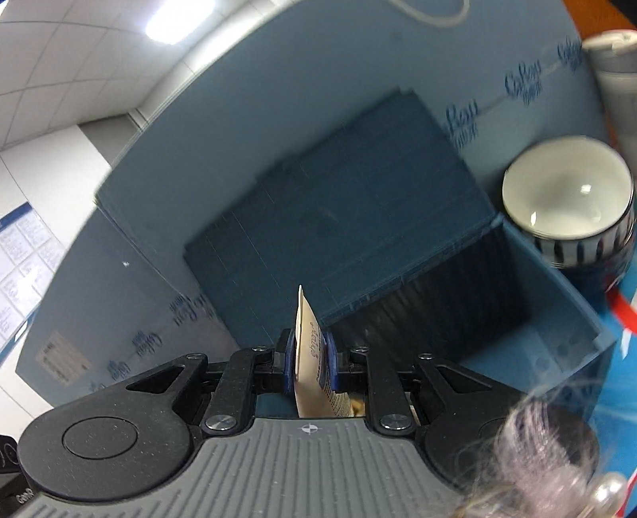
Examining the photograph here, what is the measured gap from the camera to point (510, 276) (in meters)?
0.16

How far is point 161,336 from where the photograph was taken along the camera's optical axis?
290mm

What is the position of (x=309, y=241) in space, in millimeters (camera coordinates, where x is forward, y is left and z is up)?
(187, -1, 14)

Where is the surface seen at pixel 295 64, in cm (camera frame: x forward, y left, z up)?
(15.7, 0.8, 12.7)

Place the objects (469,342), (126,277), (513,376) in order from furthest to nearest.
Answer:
(126,277) → (469,342) → (513,376)

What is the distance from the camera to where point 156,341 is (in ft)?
0.96

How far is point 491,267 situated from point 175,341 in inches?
11.91

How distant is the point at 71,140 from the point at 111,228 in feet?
10.73

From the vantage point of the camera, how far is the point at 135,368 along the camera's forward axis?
0.32 metres

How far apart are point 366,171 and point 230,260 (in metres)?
0.11

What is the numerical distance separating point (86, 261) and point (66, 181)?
2.77m

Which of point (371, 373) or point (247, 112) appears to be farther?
point (247, 112)

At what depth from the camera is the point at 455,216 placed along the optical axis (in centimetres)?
15.8

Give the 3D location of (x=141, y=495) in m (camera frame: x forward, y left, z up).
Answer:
(0.032, 0.027, -0.038)

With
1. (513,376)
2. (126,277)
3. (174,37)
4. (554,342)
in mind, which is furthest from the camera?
(174,37)

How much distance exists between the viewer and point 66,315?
27.3 centimetres

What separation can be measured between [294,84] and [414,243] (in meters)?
0.12

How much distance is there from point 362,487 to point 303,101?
192 millimetres

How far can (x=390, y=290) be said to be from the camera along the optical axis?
17.7cm

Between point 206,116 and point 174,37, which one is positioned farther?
point 174,37

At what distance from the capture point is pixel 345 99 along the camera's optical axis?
168 mm

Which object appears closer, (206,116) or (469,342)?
(206,116)

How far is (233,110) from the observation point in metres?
0.17
